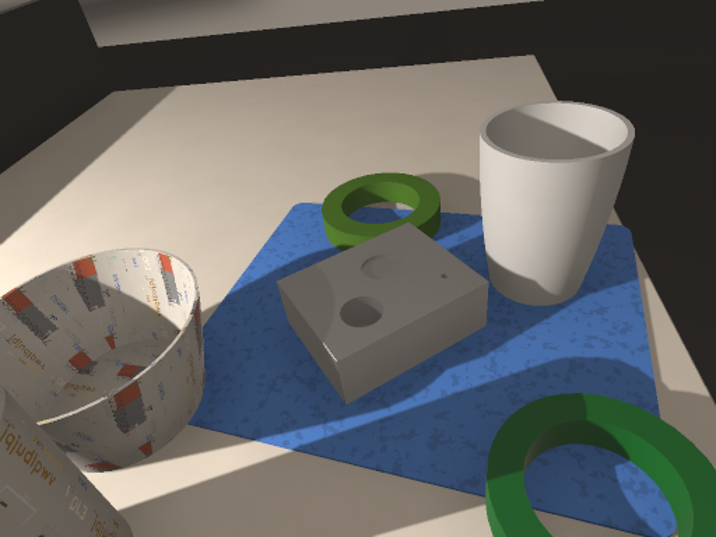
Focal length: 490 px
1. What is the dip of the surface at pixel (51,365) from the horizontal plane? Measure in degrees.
74
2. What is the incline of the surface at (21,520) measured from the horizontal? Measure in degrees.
90
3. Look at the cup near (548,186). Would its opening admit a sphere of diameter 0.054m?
yes
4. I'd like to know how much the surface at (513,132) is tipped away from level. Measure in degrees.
88
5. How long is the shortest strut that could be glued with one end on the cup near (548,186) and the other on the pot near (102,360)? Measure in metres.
0.203
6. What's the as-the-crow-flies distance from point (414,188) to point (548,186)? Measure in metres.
0.200
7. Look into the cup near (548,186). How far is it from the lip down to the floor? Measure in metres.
0.123
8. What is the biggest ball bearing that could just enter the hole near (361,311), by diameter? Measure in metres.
0.030
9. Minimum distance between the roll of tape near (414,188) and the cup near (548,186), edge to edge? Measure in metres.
0.060
